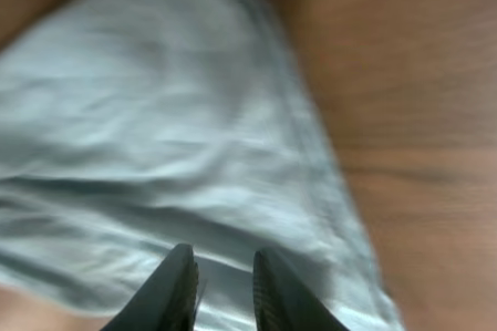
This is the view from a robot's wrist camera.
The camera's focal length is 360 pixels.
To aim the arm at the fabric seen at x=124, y=143, jog it 1.6 inches left and 0.2 inches up.
For the fingertips to be even with the fabric seen at x=124, y=143, the arm must advance 2.3 inches.
